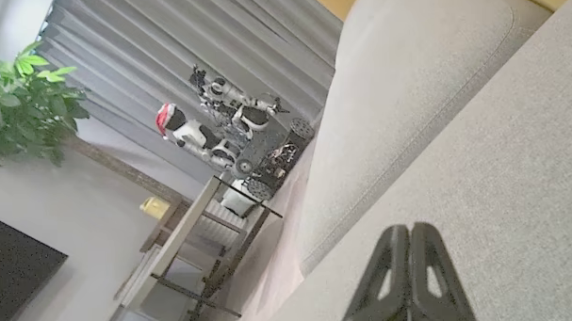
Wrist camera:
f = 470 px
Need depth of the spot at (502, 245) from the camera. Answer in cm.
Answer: about 24.3 centimeters
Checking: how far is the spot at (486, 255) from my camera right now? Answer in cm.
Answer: about 25.0 centimeters
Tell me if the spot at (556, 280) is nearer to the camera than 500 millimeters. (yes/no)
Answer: yes
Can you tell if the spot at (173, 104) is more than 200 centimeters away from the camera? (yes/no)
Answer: yes
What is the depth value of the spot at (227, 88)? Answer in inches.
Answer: about 146.1 inches
